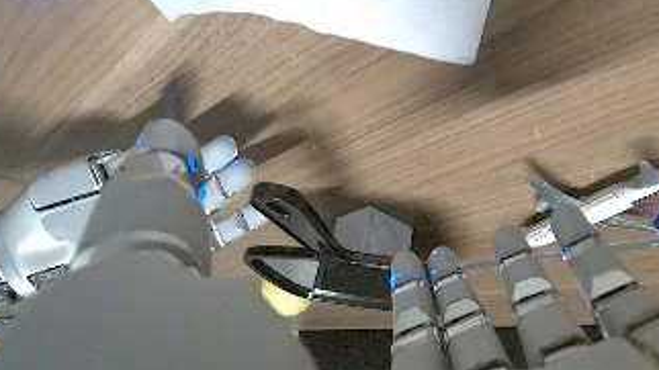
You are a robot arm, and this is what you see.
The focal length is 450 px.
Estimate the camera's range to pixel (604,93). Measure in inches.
The camera is 8.7in from pixel (604,93).
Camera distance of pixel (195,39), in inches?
I'd estimate 11.0in.
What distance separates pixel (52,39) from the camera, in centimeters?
Roughly 31.7cm.
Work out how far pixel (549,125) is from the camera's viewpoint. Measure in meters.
Its depth is about 0.252m.
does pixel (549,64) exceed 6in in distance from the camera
Yes
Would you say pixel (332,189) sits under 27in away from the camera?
Yes
